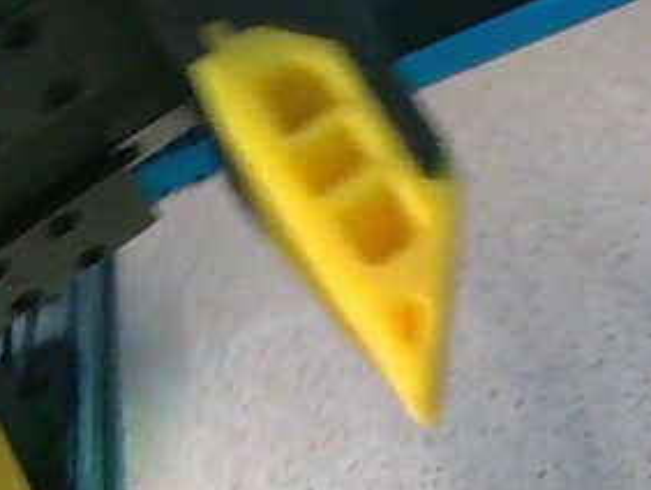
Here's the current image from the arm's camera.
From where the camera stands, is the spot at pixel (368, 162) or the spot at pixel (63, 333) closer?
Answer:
spot at pixel (368, 162)
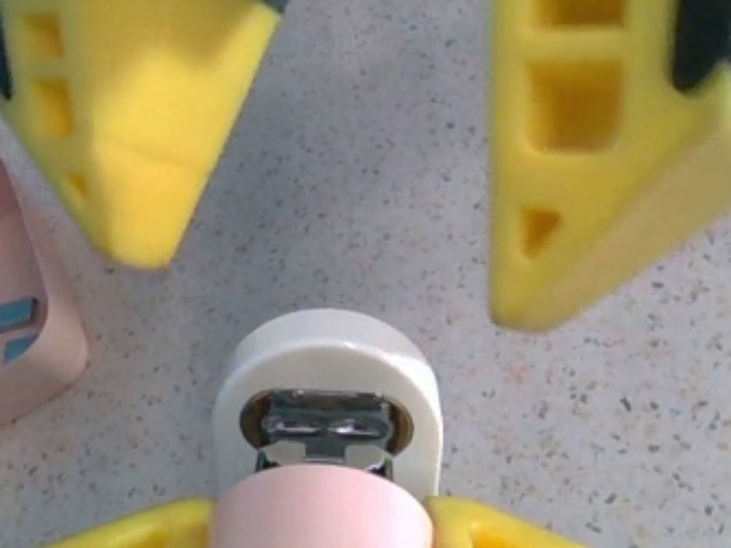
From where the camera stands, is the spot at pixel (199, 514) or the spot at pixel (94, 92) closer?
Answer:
spot at pixel (199, 514)
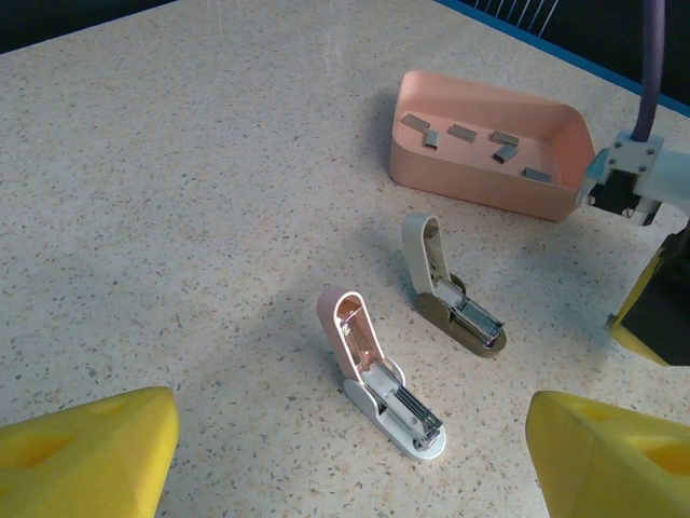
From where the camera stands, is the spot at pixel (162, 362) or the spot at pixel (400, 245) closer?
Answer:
spot at pixel (162, 362)
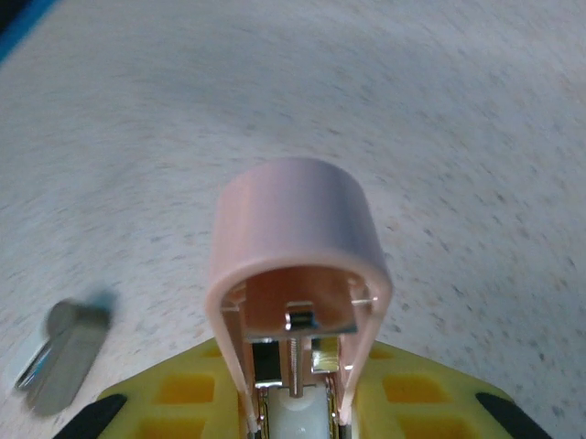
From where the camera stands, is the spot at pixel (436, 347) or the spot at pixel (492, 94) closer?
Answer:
spot at pixel (436, 347)
